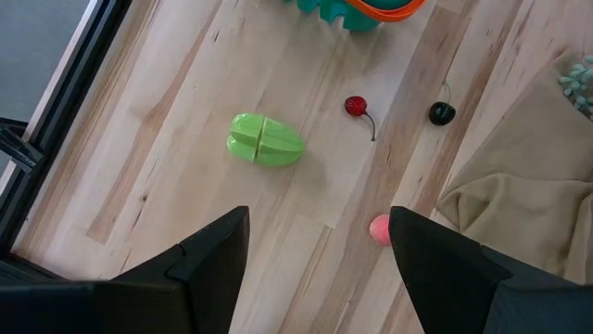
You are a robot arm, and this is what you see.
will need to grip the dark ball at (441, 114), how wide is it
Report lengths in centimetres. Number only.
2.6
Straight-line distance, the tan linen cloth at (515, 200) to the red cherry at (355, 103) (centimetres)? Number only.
19.4
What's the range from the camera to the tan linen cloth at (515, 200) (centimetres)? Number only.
30.7
